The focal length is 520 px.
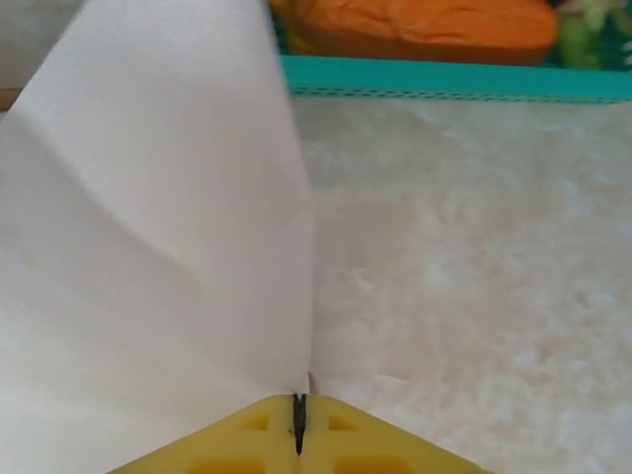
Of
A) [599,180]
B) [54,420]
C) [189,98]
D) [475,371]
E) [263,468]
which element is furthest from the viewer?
[599,180]

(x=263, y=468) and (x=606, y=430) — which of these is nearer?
(x=263, y=468)

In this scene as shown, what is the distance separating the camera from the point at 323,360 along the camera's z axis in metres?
0.315

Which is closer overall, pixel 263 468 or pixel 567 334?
pixel 263 468

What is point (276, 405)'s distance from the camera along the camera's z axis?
0.086m

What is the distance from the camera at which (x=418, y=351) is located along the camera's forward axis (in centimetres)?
33.0

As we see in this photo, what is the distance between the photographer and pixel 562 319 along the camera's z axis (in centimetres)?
35.6

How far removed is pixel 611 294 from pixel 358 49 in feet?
0.817

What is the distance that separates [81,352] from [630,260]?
0.362 meters

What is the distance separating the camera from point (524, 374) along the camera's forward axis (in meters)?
0.345

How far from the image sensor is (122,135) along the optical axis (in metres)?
0.162

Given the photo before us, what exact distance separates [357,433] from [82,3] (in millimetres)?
323

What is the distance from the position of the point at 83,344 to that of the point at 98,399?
0.021 m

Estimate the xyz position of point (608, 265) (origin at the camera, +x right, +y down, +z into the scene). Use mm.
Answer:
(205, 20, 370)

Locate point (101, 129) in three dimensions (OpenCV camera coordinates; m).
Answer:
(-0.069, -0.035, 0.164)

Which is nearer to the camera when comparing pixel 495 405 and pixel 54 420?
pixel 54 420

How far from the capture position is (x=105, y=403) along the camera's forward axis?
7.41 inches

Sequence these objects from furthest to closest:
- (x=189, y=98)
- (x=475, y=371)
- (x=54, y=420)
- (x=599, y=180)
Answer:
(x=599, y=180), (x=475, y=371), (x=54, y=420), (x=189, y=98)

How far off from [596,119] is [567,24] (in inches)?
3.57

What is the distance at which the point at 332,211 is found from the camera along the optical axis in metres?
0.328

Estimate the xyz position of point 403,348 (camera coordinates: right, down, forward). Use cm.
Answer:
(5.5, 7.0, 32.8)

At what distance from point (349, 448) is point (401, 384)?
0.865 feet

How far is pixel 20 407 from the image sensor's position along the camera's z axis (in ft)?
0.637
